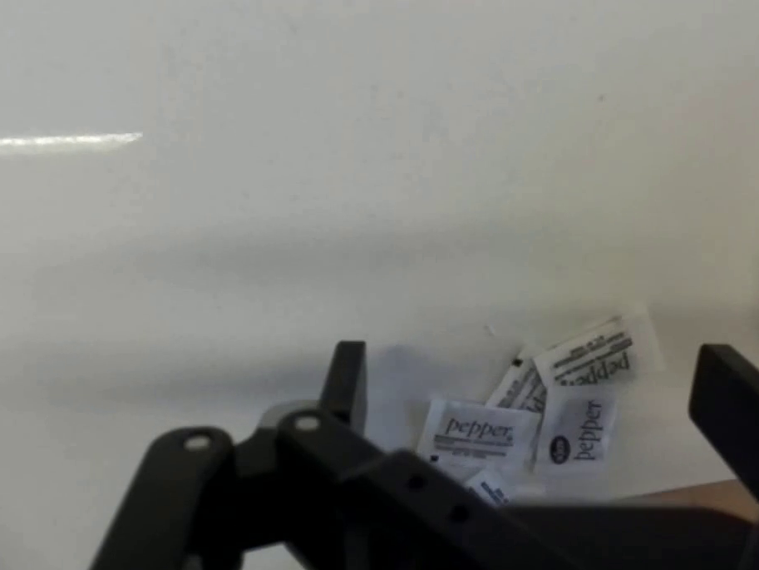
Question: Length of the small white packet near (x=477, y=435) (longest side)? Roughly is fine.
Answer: 0.04 m.

